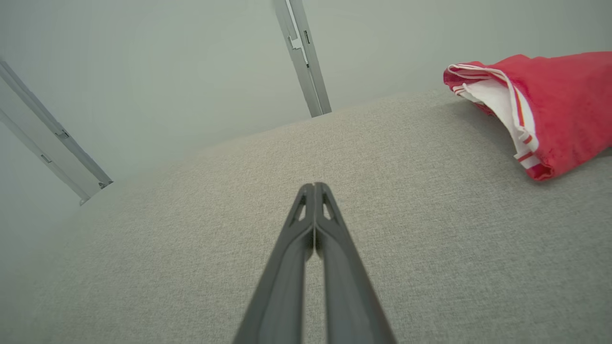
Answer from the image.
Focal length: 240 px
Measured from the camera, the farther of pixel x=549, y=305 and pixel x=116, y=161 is pixel x=116, y=161.
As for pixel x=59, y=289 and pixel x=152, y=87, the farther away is pixel x=152, y=87.
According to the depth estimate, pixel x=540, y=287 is 0.150 m from the camera.
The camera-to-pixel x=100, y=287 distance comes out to 0.283 m.
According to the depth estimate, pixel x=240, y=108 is 0.700 m from the camera.
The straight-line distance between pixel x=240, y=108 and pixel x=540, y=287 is 0.703 m.
